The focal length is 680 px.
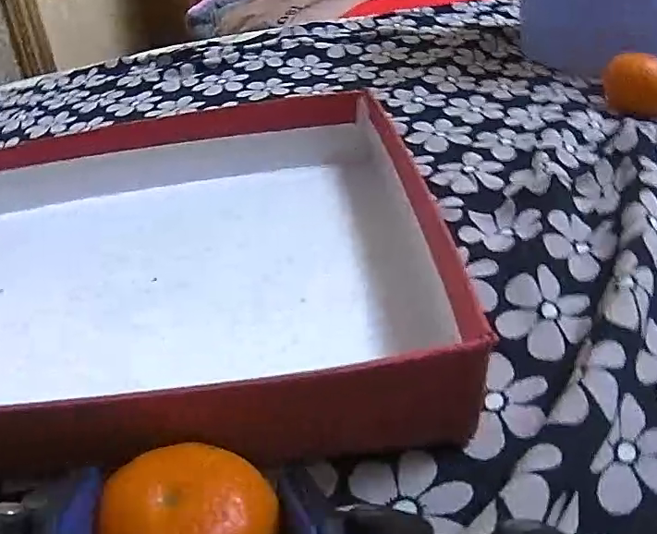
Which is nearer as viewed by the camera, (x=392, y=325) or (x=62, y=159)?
(x=392, y=325)

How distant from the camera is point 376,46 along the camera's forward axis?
509 mm

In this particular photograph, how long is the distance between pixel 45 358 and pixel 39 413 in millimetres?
77

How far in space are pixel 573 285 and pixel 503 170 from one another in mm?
96

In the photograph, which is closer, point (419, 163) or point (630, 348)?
point (630, 348)

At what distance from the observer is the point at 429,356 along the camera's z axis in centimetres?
15.4

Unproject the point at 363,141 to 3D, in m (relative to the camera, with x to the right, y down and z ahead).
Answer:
(0.017, -0.058, 0.319)

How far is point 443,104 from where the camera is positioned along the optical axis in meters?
0.39

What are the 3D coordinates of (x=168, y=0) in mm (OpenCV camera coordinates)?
(-272, -488, 1165)

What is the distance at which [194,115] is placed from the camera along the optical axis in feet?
1.03

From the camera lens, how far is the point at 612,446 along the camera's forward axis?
172 millimetres

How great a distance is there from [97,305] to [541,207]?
17.9cm

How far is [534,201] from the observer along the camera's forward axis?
0.28 meters

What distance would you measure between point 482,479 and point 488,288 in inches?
3.19

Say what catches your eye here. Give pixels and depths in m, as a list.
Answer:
- white floor (68, 297): 0.252 m
- small orange (637, 81): 0.354 m

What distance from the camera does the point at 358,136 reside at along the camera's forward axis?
0.32 metres

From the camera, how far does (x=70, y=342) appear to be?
0.23 meters

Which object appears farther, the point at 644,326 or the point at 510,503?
the point at 644,326
